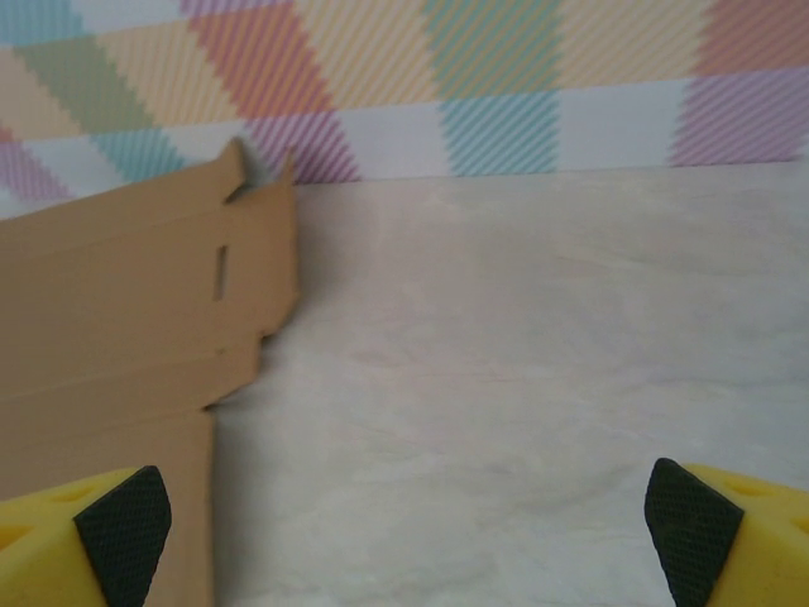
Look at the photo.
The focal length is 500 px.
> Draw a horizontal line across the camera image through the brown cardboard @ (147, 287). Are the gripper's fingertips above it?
No.
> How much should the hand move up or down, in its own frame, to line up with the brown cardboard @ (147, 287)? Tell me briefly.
Go 0.114 m down.
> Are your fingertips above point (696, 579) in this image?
Yes.
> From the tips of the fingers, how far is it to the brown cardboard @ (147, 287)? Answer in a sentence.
The straight-line distance between the gripper tips and the brown cardboard @ (147, 287) is 0.433 m.
